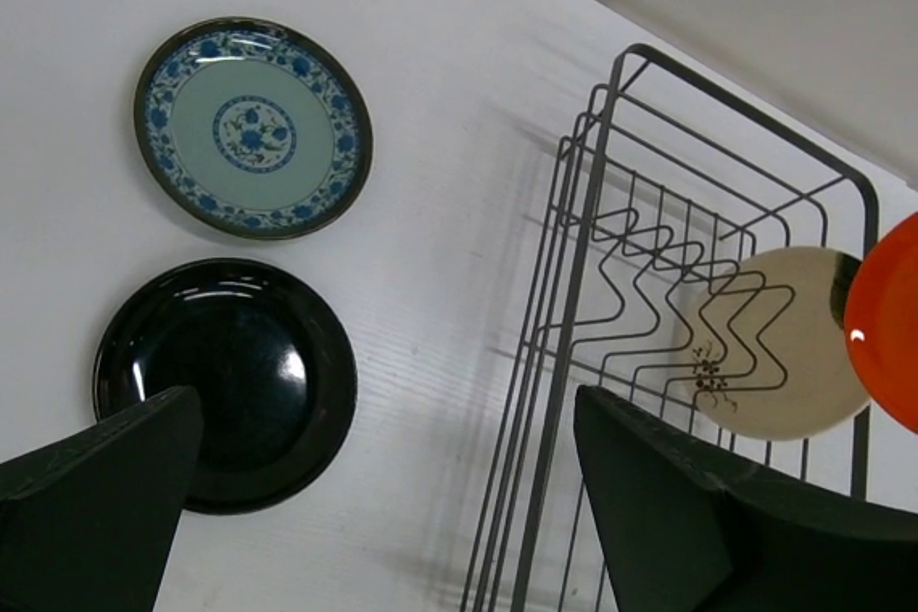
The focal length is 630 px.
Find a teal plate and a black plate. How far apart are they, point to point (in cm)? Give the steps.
Teal plate: pixel (253, 132), depth ~ 41.0 cm
Black plate: pixel (232, 329), depth ~ 38.4 cm
Difference in the image plane ~ 12.8 cm
Depth difference = 41.0 - 38.4 = 2.6 cm
Straight-line distance = sqrt(difference in the image plane**2 + depth difference**2) = sqrt(12.8**2 + 2.6**2) = 13.1 cm
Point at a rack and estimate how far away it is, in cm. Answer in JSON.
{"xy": [680, 181], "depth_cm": 55.4}
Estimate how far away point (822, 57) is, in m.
0.569
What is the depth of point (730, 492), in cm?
8.2
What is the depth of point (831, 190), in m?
0.632
